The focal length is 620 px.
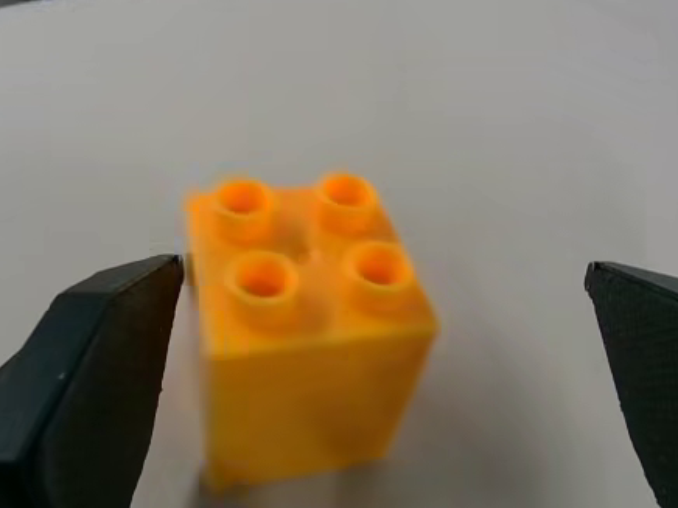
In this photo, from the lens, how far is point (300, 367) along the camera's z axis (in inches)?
3.43

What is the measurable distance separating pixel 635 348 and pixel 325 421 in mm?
47

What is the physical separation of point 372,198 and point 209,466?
2.06 inches

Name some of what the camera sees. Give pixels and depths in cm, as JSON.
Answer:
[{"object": "orange-yellow cube", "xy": [307, 330], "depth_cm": 8.5}]

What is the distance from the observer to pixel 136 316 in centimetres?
8.1

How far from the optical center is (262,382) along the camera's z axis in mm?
88

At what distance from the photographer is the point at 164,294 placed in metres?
0.09

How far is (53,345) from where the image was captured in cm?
6.7

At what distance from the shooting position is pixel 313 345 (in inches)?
3.30

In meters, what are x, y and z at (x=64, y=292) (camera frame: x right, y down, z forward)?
(-0.034, 0.005, 0.077)

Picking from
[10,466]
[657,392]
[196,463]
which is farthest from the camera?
[196,463]

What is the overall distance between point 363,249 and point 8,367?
0.05 m

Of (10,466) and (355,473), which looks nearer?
(10,466)

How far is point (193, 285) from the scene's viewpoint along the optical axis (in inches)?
3.77

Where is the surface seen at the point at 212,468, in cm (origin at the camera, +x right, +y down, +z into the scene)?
(-2.1, 3.5, 10.2)

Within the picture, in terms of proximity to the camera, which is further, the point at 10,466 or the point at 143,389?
the point at 143,389

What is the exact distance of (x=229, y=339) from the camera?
0.08m

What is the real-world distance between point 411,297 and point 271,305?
0.078 ft
